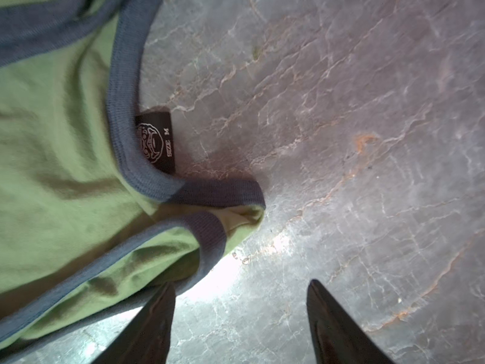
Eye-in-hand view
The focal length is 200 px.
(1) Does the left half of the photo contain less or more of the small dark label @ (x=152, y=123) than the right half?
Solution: more
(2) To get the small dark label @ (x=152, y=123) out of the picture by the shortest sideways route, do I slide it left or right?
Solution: left
